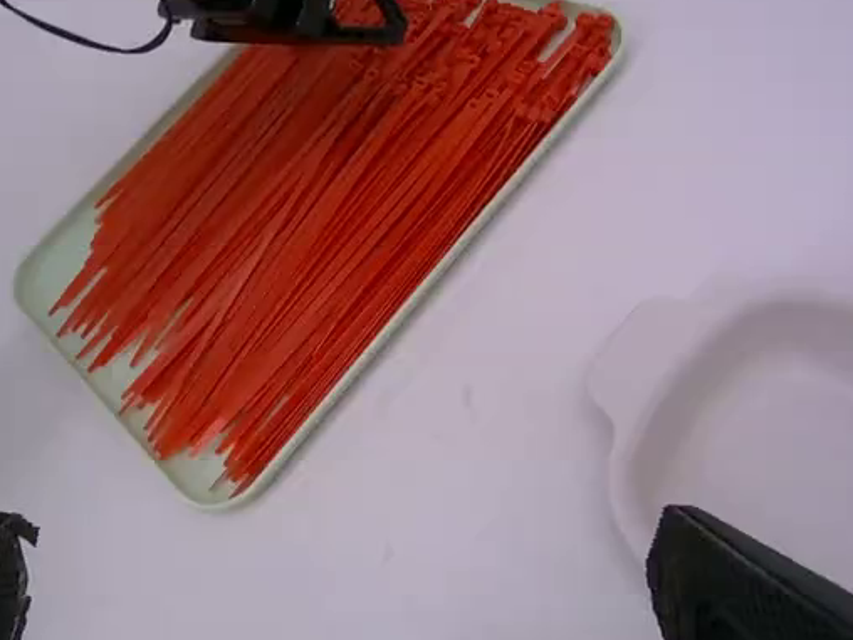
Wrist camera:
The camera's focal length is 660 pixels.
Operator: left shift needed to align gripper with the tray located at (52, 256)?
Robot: yes
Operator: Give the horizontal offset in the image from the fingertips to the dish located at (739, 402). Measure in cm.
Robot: 17.3 cm to the right
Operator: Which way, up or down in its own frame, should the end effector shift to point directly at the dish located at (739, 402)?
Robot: down
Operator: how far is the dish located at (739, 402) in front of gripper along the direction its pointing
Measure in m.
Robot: 0.167 m
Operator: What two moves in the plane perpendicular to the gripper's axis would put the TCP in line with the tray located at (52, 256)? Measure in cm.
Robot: 20.5 cm to the left; 9.8 cm down
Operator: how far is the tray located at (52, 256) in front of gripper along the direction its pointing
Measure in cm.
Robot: 36.4 cm
